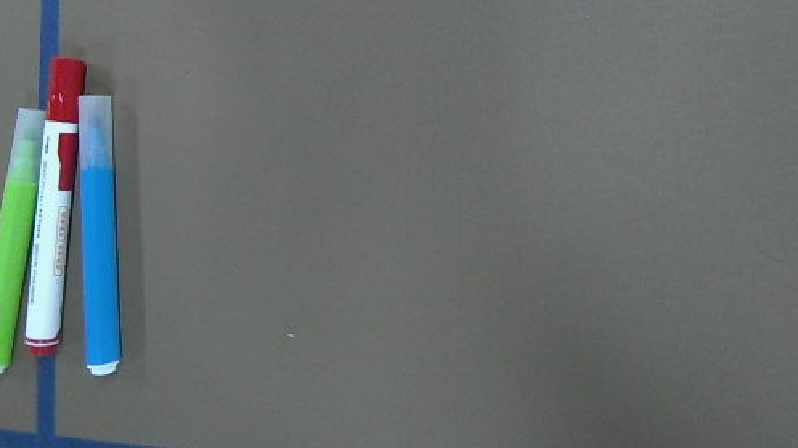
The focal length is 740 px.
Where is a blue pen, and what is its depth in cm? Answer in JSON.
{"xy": [95, 108], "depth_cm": 35.3}
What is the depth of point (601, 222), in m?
0.319
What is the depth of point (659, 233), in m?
0.315
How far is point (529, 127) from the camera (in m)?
0.325
